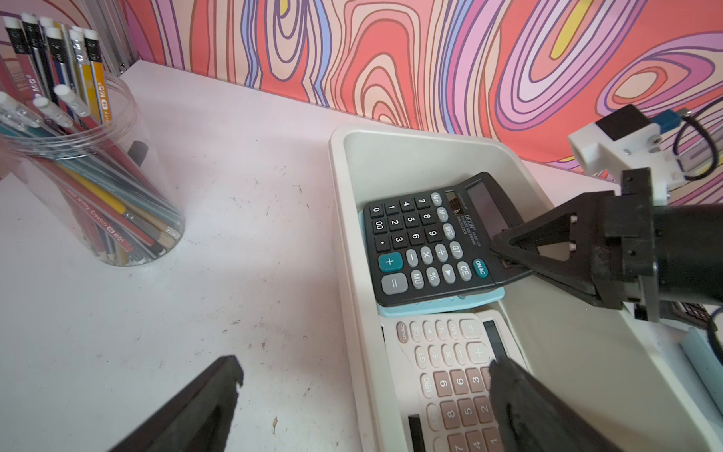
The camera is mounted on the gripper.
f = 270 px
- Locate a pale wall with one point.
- I can't find the pale wall in this picture.
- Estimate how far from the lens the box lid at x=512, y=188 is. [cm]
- I don't see any box lid in this image.
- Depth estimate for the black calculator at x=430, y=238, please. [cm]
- 26.7cm
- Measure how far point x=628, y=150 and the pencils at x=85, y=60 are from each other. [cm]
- 40.4cm
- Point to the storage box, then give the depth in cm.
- x=391, y=151, 27.2cm
